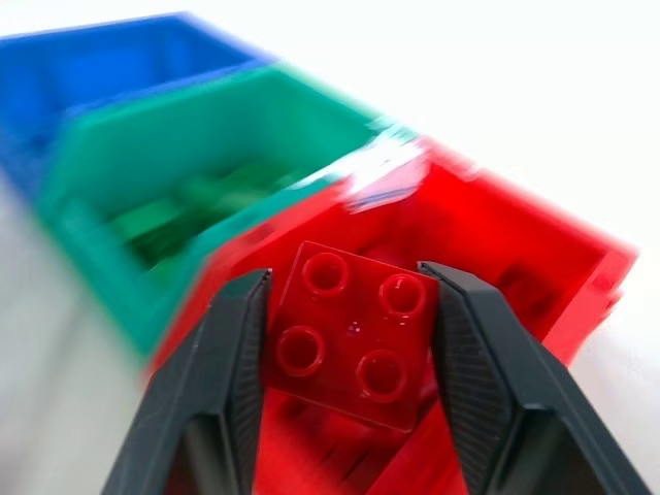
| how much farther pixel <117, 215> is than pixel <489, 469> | 16.5 cm |
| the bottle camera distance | bottle not visible |
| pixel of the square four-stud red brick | <356, 335> |
